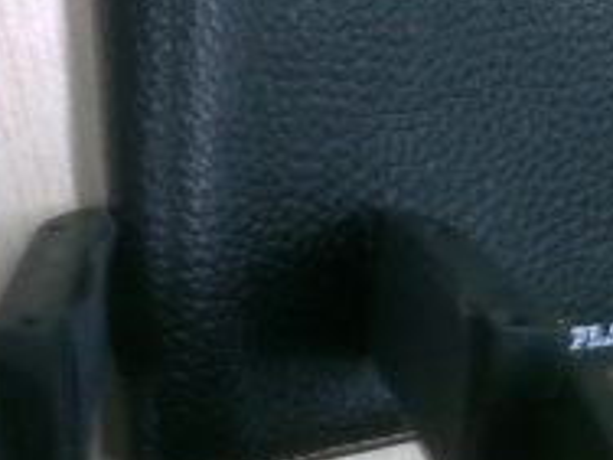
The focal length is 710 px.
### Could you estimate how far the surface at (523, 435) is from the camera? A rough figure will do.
8 cm

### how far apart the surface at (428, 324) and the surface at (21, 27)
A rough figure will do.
7 cm

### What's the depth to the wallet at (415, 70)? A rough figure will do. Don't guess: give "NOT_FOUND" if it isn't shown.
10 cm

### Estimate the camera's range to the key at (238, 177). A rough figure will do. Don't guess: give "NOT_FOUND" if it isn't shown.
NOT_FOUND

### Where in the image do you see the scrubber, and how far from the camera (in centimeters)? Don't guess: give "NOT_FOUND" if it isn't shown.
NOT_FOUND

